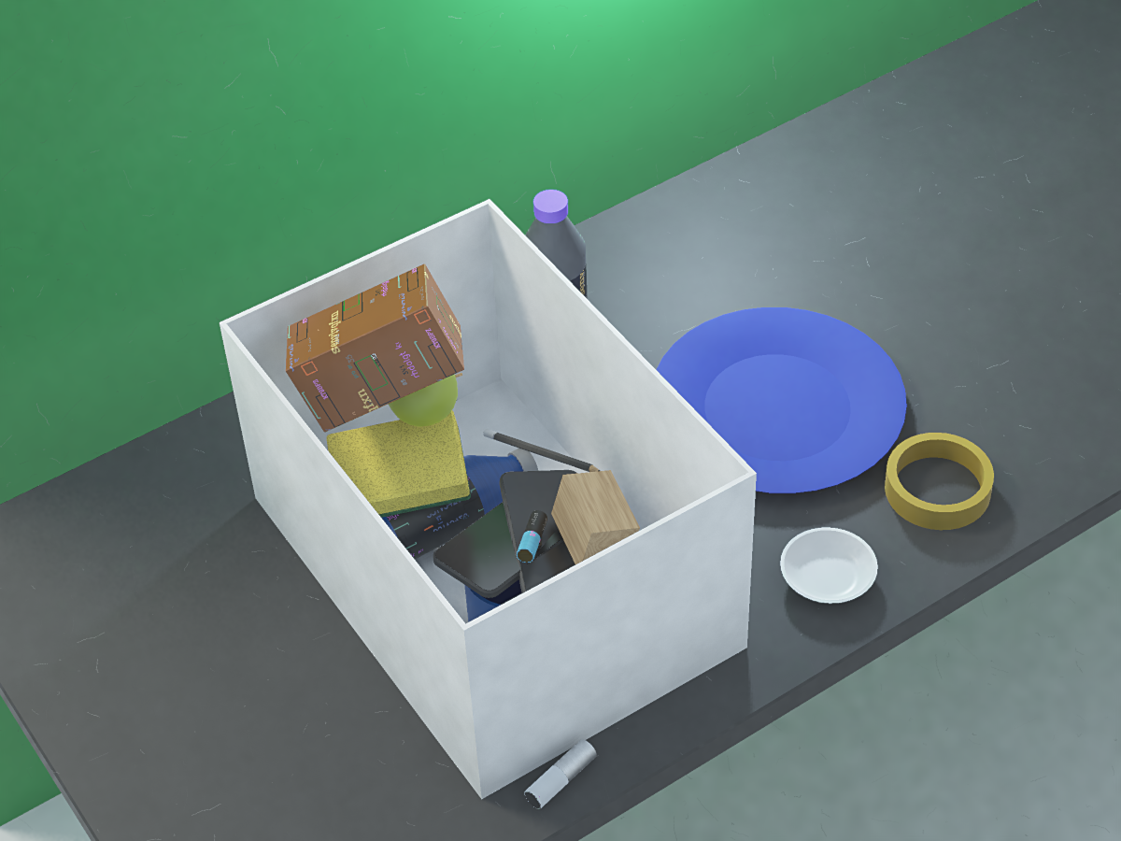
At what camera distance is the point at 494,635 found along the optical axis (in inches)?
62.31

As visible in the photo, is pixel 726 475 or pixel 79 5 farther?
pixel 79 5

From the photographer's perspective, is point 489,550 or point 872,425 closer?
point 489,550

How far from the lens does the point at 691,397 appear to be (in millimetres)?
1992

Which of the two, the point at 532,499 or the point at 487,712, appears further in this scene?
the point at 532,499

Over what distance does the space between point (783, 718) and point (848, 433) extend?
0.634 metres

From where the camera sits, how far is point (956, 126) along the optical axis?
2.250 m

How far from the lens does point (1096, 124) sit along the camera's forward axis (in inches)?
88.39

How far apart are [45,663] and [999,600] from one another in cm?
123.6

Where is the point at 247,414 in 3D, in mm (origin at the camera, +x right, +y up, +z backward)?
(-263, 5, -1829)

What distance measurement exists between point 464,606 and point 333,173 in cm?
49.8

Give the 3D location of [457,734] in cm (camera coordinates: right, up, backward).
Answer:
(-8.0, -24.4, -169.5)

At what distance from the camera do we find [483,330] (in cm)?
196.5

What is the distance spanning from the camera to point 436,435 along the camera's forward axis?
71.92 inches

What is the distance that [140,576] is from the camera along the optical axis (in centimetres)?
188.1

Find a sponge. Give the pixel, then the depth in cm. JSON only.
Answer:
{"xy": [404, 464], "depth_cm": 181.7}

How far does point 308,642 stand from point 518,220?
0.650 metres

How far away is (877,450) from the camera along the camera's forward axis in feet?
6.334
